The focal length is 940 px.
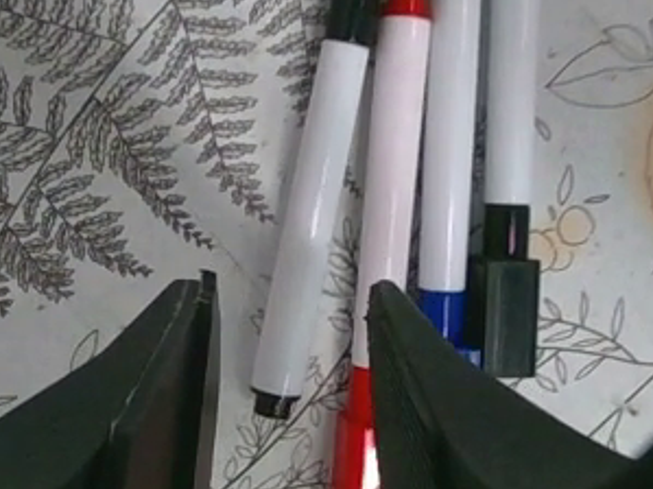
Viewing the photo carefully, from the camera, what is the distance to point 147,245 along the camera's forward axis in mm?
177

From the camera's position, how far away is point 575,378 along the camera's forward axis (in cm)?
20.1

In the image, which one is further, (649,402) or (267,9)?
(649,402)

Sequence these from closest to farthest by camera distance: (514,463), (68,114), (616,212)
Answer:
(514,463), (68,114), (616,212)

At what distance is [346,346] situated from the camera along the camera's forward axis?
18.8 cm

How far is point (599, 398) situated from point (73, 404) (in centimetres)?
13.8

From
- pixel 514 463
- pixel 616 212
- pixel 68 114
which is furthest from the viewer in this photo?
pixel 616 212

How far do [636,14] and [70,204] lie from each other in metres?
0.122

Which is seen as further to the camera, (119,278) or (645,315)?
(645,315)

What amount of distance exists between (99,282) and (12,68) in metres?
0.042

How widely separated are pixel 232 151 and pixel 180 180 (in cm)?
1.1

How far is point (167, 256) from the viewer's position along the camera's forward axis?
0.584 ft

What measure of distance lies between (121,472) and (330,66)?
4.26 inches

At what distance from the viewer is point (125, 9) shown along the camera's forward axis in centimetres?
17.1

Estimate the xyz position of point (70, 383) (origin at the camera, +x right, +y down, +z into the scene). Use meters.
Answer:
(-0.027, 0.014, 0.099)

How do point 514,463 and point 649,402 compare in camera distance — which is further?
point 649,402

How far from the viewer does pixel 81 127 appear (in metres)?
0.172

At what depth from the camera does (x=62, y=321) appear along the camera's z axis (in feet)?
0.573

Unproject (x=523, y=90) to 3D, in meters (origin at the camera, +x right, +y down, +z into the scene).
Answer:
(0.038, -0.030, 0.182)

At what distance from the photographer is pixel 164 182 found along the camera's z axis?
0.578 ft

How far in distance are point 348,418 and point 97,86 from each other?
7.8 cm

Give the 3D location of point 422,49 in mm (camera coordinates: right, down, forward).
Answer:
(18, -37, 176)

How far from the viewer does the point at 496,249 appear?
18.3cm
